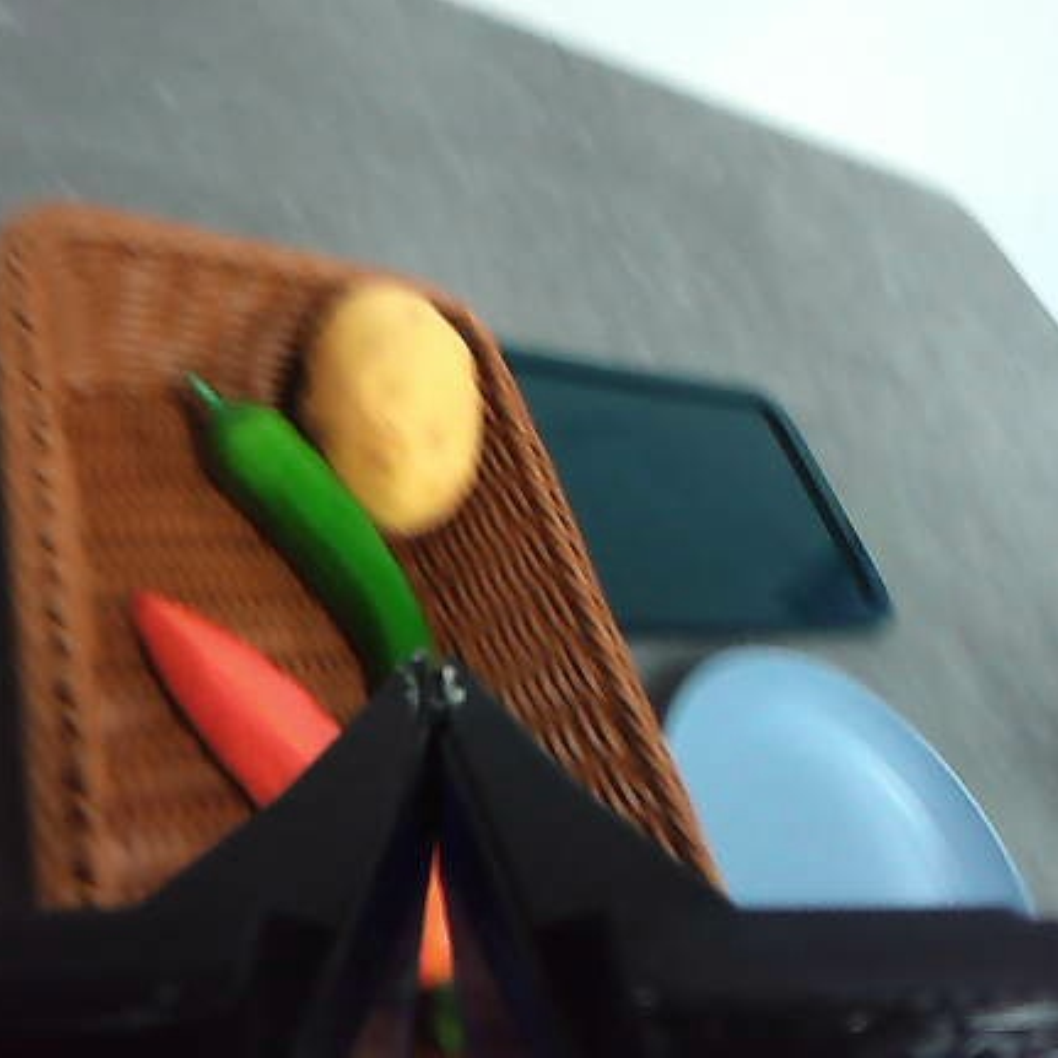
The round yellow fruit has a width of 0.07 m.
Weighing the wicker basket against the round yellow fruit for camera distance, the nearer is the wicker basket.
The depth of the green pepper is 0.37 m.
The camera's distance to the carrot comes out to 0.32 m.
